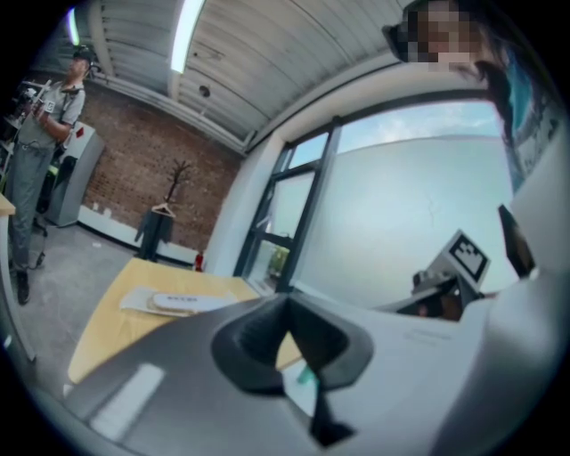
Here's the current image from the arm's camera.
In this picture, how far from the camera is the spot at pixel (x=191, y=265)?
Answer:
around 2187 mm
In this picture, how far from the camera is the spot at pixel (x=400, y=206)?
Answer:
around 669 mm
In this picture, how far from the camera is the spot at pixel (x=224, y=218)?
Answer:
around 1960 mm
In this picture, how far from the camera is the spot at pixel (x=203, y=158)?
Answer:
around 2145 mm
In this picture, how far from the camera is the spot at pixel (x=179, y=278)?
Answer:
around 480 mm
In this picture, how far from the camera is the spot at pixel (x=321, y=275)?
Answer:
around 928 mm
